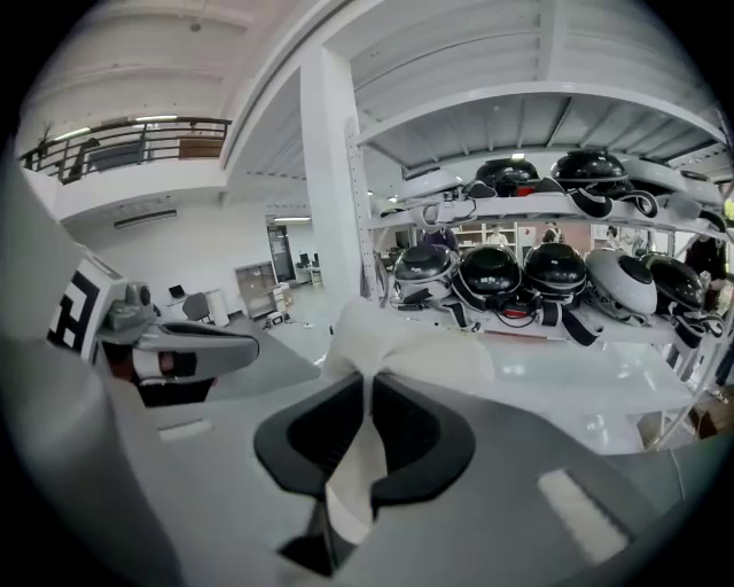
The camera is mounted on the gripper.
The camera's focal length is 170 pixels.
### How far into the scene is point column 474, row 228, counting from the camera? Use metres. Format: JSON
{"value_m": 3.963}

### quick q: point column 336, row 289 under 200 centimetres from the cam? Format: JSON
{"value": true}

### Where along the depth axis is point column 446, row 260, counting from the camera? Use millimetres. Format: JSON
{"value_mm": 764}

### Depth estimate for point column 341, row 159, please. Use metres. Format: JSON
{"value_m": 0.692}

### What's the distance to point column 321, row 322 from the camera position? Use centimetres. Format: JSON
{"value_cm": 326.4}

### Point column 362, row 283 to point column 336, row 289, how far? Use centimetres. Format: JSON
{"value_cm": 14.1}

